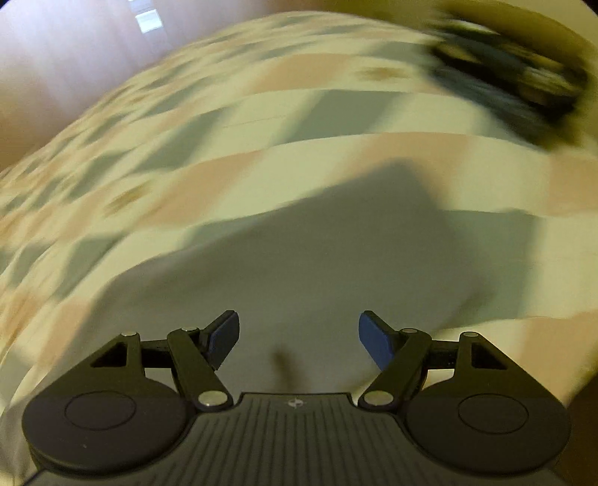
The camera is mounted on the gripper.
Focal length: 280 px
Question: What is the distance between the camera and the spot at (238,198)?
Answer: 31 cm.

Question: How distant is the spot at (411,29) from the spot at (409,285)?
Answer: 73 cm.

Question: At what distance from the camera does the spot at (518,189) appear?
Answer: 23 cm.

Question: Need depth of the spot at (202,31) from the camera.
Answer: 124 cm.

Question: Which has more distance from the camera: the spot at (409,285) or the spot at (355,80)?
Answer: The spot at (355,80).

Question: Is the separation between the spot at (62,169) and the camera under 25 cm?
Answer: No.

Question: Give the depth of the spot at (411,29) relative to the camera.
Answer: 51 cm.

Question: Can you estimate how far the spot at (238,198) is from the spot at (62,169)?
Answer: 71 cm.

